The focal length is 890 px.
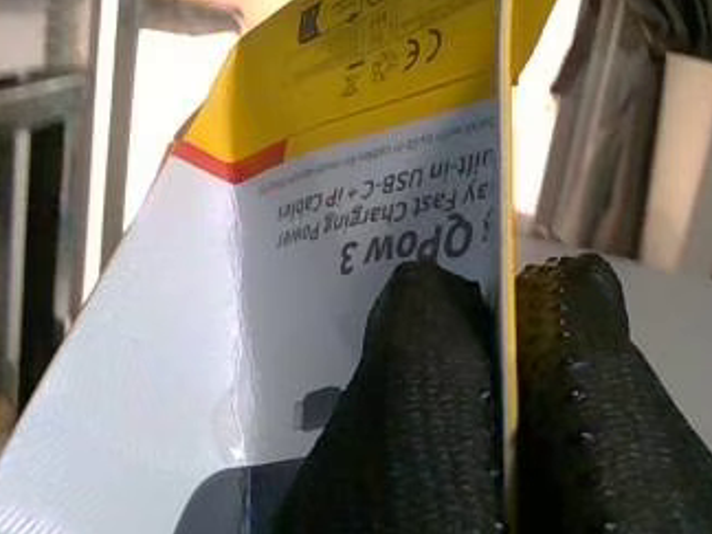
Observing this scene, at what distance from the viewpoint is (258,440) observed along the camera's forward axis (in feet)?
0.437

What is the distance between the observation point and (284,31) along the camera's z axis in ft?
0.549

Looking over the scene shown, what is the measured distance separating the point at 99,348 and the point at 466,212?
0.188 feet

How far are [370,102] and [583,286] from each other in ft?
0.214

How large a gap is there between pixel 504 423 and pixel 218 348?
0.080 m

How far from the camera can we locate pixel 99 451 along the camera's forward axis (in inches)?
4.81

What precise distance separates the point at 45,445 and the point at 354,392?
64 mm

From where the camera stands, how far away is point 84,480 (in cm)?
11.8

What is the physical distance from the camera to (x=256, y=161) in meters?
0.160

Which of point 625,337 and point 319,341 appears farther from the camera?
point 319,341

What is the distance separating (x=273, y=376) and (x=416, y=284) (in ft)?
0.186

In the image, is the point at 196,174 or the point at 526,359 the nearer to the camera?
the point at 526,359

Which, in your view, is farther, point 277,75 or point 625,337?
point 277,75

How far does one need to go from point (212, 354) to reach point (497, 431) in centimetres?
8.0

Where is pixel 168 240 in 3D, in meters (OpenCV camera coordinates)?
(-0.031, -0.005, 0.149)

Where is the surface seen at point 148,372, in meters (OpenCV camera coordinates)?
(-0.030, 0.015, 0.134)

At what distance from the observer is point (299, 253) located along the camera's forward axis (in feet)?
0.468

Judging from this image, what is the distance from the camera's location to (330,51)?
6.06 inches

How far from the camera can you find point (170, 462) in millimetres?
127

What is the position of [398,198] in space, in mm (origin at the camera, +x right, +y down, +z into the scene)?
(6, -10, 129)

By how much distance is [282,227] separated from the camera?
148 mm
